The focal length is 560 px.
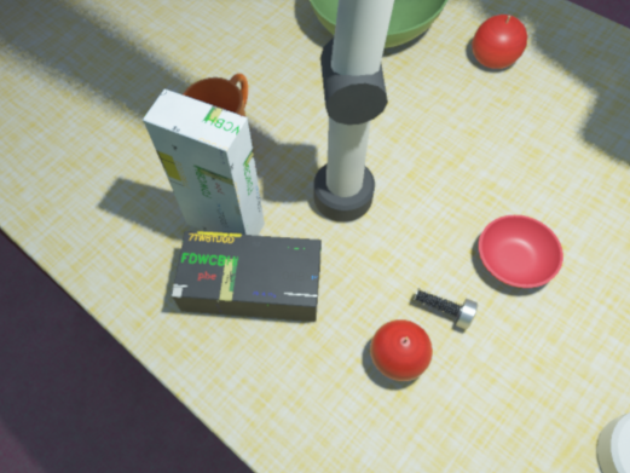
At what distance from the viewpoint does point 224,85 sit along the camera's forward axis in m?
0.647

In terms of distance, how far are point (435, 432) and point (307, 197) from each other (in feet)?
0.963

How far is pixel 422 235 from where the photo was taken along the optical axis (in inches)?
25.63

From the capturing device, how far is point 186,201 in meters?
0.599

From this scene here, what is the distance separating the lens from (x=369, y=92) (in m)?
0.472

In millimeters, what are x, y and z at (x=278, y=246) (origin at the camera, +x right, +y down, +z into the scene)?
(-39, 10, 592)

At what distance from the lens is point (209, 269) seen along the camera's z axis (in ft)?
1.901

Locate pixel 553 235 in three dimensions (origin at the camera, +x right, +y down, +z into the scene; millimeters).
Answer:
(251, -1, 621)

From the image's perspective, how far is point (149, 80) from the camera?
0.761 meters

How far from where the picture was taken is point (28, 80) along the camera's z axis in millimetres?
763

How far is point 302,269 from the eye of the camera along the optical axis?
58.0cm

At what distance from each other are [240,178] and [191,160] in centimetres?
4.8
